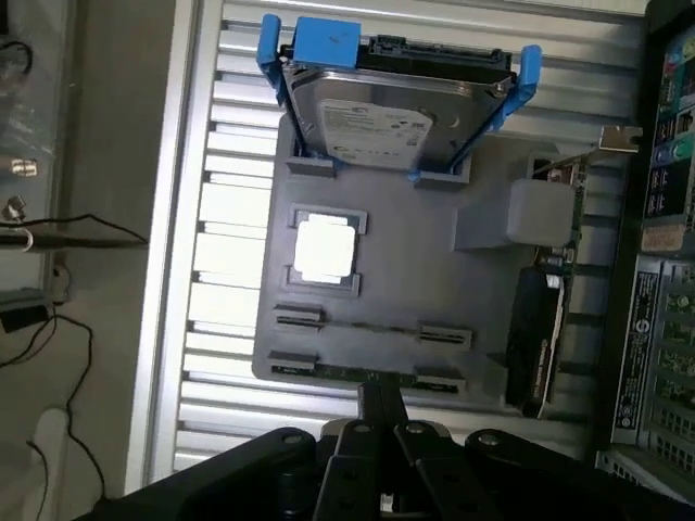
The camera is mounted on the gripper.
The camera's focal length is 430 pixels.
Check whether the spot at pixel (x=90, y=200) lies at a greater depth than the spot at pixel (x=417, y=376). yes
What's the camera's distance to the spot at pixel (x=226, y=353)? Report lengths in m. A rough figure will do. Close to 0.34 m.
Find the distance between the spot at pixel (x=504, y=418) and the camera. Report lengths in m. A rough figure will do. Close to 0.34 m.
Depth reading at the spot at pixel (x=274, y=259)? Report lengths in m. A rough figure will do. I'd say 0.33 m.
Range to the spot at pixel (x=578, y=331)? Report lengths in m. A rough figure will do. It's roughly 0.34 m from the lens.
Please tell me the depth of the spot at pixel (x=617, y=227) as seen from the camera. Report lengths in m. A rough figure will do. Somewhere near 0.33 m.
